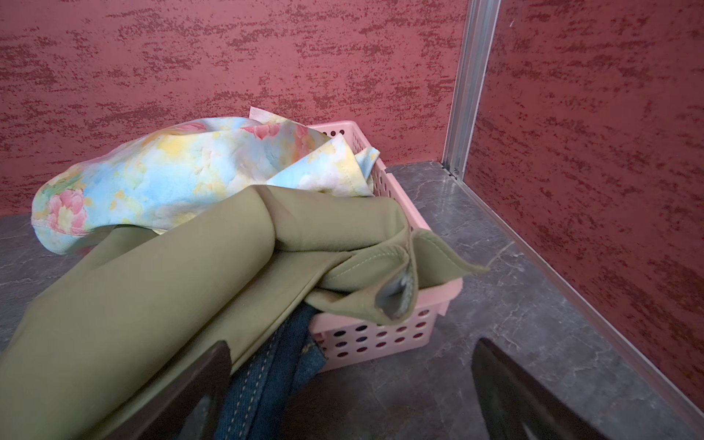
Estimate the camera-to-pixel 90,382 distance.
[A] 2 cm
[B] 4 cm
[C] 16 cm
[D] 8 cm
[D] 8 cm
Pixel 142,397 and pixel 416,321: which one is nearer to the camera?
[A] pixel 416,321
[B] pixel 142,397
[B] pixel 142,397
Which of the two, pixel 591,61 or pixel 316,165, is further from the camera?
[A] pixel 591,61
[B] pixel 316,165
[A] pixel 591,61
